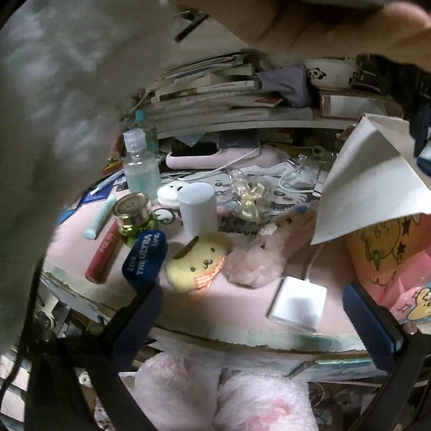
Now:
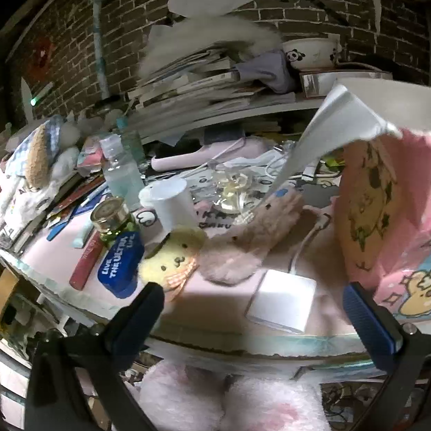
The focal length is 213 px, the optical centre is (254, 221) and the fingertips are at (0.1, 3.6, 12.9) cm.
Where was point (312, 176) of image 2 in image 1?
[321, 193]
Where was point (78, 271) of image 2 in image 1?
[94, 263]
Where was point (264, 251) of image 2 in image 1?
[285, 260]
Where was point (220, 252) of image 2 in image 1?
[251, 259]
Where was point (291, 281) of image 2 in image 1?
[308, 288]
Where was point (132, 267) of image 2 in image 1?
[157, 265]
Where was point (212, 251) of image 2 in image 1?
[244, 257]
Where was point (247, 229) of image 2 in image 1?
[272, 240]
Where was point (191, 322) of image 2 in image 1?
[216, 319]
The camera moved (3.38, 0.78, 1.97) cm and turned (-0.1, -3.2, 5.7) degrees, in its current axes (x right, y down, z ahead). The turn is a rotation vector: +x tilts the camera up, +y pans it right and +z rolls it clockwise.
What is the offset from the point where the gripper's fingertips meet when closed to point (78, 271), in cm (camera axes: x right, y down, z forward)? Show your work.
In image 1: (94, 263)
Lens distortion: too large to triangulate
Depth: about 16.2 cm
Right of the camera: about -18.4 cm
Down from the camera: about 5.2 cm
Offset = (right, down, depth) - fingertips = (-18.4, 5.2, 16.2) - (0.1, 3.6, 12.9) = (-18.5, 1.6, 3.3) cm
Between the fingers? no
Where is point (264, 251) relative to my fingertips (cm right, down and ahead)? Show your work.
In image 1: (285, 260)
Lens distortion: small
Without the rotation = (285, 260) rotated by (0.1, 3.2, -5.7) degrees = (301, 256)
Parallax in x = 301 - 264 = 37 px
Pixels from centre = 301 - 254 = 47 px
Depth = (focal length * move right - pixels from centre * move ahead) / parallax = (213 * 3.38 - 47 * 1.97) / 37 = (719.94 - 92.59) / 37 = 627.35 / 37 = 17.0 cm
Right of the camera = (x - centre x) * depth / focal length = (264 - 254) * 17.0 / 213 = 0.8 cm
Down from the camera = (y - centre y) * depth / focal length = (251 - 221) * 17.0 / 213 = 2.4 cm
Offset = (right, down, depth) - fingertips = (0.8, 2.4, 17.0) - (0.1, 3.6, 12.9) = (0.7, -1.2, 4.1) cm
Between the fingers? no
